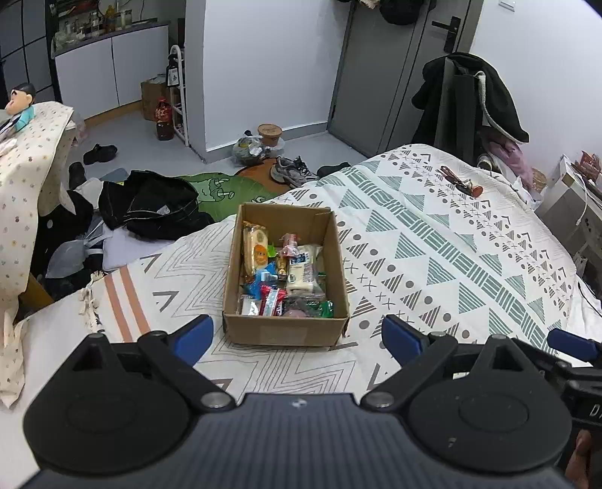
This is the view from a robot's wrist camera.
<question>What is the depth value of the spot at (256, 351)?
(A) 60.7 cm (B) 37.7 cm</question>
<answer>B</answer>
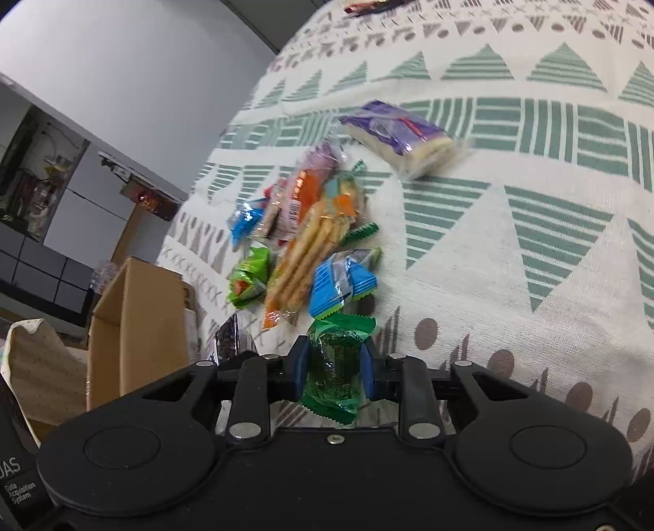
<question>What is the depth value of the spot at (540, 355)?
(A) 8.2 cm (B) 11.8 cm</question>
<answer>B</answer>
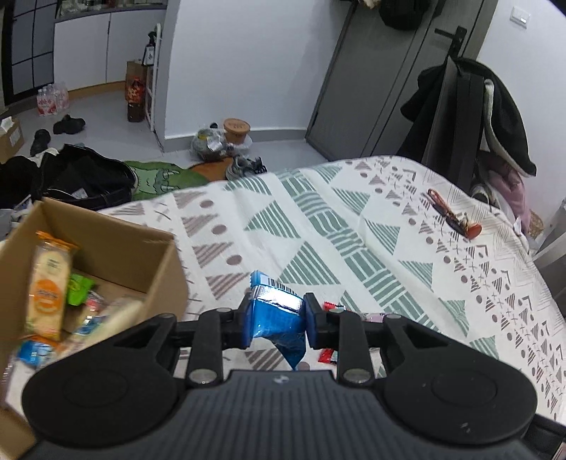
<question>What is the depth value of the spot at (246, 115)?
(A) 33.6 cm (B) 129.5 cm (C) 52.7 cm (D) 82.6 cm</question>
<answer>B</answer>
